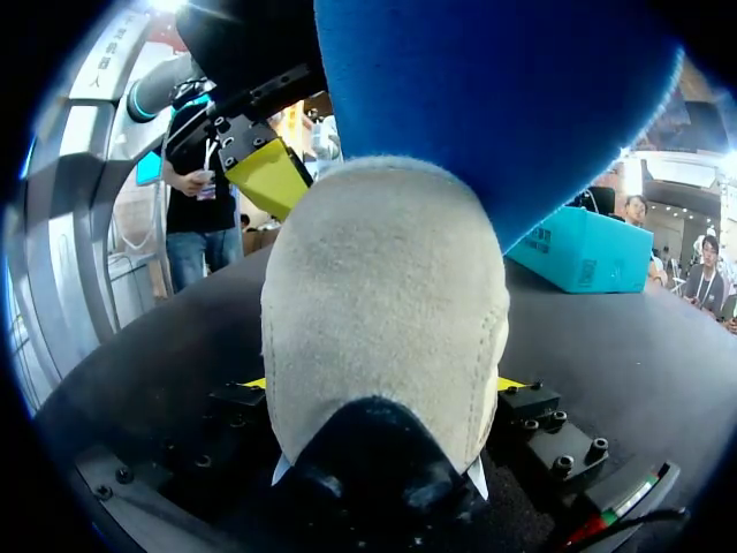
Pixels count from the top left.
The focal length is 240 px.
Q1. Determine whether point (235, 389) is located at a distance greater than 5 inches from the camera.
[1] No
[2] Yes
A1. 1

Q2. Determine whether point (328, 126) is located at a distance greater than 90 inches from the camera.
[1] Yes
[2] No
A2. 2

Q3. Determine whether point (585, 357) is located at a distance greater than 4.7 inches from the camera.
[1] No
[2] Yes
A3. 2

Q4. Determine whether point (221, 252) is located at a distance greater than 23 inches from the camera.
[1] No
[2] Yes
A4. 2

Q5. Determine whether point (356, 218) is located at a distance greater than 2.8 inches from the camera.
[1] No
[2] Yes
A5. 1

